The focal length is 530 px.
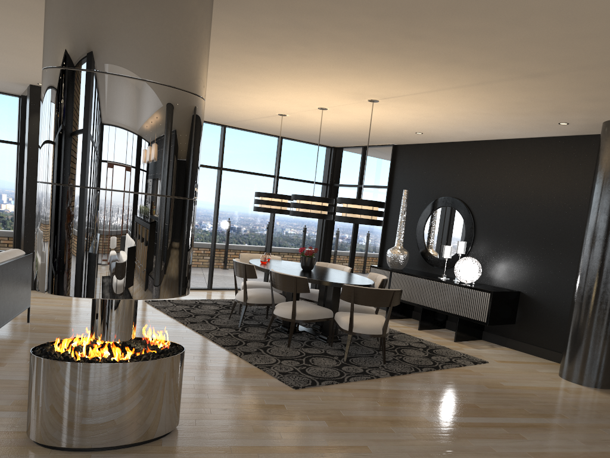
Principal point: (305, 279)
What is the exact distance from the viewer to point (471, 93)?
4891 mm

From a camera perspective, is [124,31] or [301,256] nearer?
[124,31]

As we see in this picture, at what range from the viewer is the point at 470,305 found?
6745 mm

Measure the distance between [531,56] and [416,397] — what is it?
9.19 feet

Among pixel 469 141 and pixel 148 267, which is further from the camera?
pixel 469 141

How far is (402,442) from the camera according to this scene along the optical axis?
3.59 m

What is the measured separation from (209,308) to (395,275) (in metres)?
2.76

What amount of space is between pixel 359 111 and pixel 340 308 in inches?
93.3

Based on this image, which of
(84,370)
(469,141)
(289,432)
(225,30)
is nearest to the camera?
(84,370)

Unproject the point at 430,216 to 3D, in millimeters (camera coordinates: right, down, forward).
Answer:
(1919, -958, 8047)

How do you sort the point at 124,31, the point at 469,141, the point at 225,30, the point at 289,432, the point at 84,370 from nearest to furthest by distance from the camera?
1. the point at 124,31
2. the point at 84,370
3. the point at 289,432
4. the point at 225,30
5. the point at 469,141

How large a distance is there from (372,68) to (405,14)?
4.04 ft

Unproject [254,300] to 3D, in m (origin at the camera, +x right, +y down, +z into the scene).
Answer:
(-0.61, 0.25, 6.35)

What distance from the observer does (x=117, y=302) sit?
10.0ft

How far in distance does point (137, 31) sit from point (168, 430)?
7.53 feet

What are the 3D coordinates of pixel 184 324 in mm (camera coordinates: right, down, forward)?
(-1428, 538, 6255)

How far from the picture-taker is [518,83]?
14.4 ft

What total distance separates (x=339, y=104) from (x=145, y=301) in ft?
12.3

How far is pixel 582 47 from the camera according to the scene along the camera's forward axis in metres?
3.43

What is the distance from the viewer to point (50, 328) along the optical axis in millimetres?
3055

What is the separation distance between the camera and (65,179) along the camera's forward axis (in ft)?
9.06

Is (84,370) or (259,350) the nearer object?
(84,370)

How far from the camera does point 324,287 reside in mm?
6585
